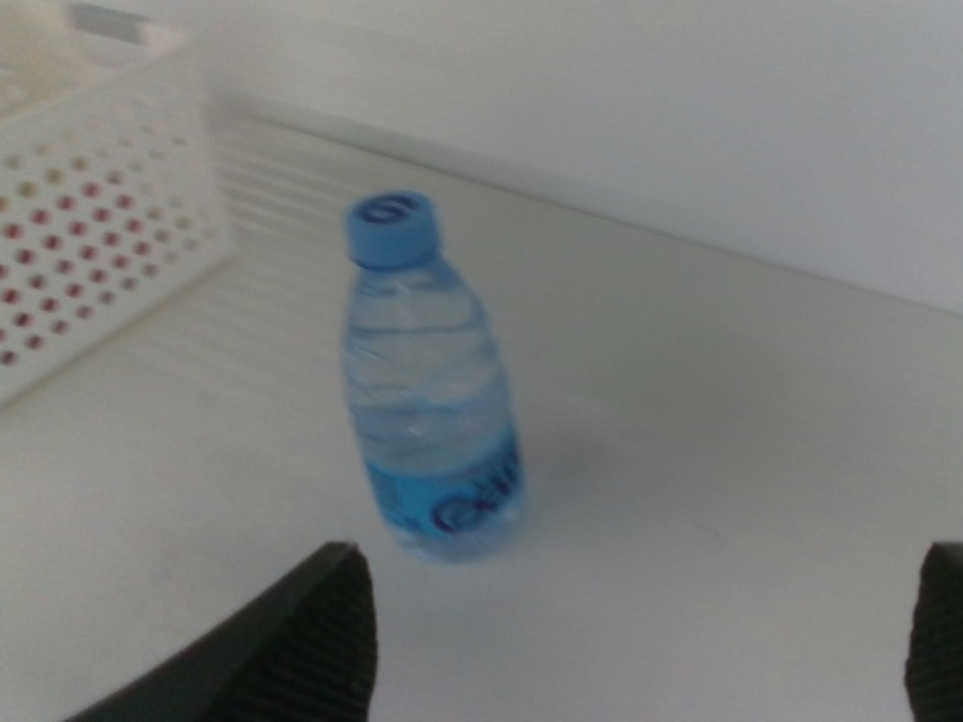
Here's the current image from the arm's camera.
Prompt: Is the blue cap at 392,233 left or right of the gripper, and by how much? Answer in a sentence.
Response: That's 3.0 in to the left.

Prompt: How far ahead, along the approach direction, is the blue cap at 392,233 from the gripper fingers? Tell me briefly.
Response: Estimated 8.0 in.

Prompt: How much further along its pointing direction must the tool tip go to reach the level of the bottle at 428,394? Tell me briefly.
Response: 8.4 in in the pointing direction.

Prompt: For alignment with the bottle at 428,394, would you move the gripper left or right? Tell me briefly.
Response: Easy: left.

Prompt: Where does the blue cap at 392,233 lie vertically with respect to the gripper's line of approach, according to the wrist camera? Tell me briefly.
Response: 0.2 in up relative to the gripper axis.

